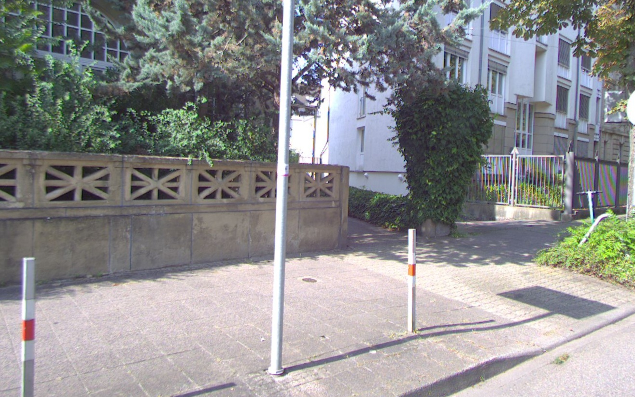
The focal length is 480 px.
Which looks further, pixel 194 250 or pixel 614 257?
pixel 614 257

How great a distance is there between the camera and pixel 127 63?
7.14m

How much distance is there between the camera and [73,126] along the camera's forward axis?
5.66 meters

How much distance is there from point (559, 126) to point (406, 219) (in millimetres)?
22309

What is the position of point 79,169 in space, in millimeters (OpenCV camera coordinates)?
(-3008, -356, 6051)

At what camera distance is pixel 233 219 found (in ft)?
22.4

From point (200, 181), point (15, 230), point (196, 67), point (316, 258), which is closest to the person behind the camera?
point (15, 230)

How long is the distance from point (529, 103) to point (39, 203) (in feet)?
89.1

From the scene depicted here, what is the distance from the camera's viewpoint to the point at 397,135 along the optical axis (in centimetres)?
1042

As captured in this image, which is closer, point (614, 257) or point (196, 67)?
point (196, 67)

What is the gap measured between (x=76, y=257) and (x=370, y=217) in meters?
8.22

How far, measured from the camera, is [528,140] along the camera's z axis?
89.6 ft

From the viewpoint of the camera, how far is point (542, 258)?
7985 mm

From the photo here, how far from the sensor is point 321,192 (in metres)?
8.20

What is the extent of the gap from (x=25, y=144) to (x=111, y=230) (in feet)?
4.22

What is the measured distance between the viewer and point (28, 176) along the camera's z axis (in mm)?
5094

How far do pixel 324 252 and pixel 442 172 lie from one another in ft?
11.0

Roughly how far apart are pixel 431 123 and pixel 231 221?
4.87 m

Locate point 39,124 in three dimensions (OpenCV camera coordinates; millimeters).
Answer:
(-3281, -838, 5647)

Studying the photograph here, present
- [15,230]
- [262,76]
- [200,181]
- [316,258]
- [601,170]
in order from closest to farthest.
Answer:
[15,230]
[200,181]
[316,258]
[262,76]
[601,170]

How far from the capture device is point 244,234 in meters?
6.94

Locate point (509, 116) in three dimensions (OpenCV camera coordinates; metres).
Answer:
(9.86, -4.05, 24.44)

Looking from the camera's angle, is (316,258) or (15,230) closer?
(15,230)
